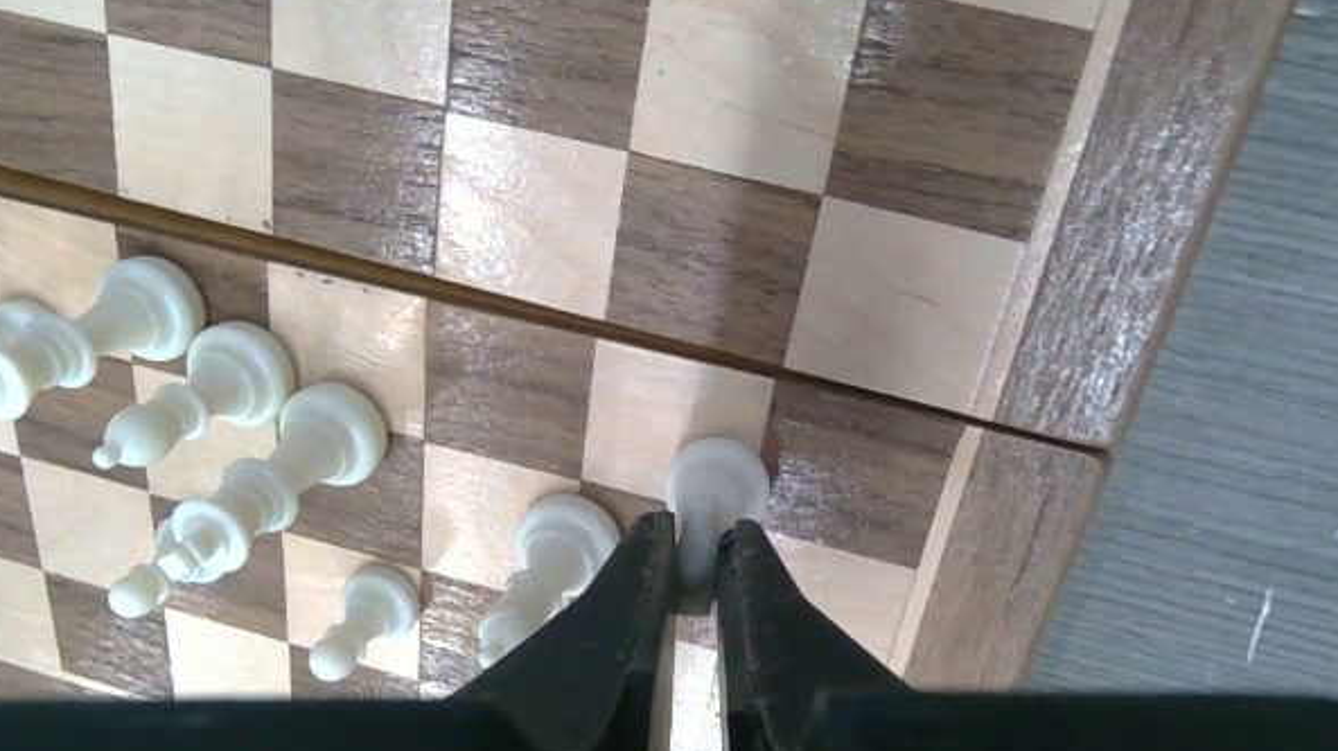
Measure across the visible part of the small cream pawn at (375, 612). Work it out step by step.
Real span ~ 2.3 cm
Edge pixels: (341, 680), (397, 571)
Span in the image = sqrt((397 - 341)**2 + (680 - 571)**2) = 123 px
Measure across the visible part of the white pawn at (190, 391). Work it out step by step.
Real span ~ 3.1 cm
Edge pixels: (111, 421), (289, 356)
Span in the image = sqrt((289 - 111)**2 + (421 - 356)**2) = 189 px
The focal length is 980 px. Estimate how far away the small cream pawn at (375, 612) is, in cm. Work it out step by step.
Depth = focal length * real span / span in the image = 980 * 2.3 / 123 = 18.3 cm
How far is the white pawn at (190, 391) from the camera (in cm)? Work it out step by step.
Depth = focal length * real span / span in the image = 980 * 3.1 / 189 = 16.1 cm
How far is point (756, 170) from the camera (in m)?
0.147
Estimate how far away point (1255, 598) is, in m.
0.185
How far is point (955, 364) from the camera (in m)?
0.152
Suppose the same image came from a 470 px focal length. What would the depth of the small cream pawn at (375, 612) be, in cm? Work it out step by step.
Depth = focal length * real span / span in the image = 470 * 2.3 / 123 = 8.8 cm
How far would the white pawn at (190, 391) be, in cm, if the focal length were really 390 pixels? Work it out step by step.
Depth = focal length * real span / span in the image = 390 * 3.1 / 189 = 6.4 cm
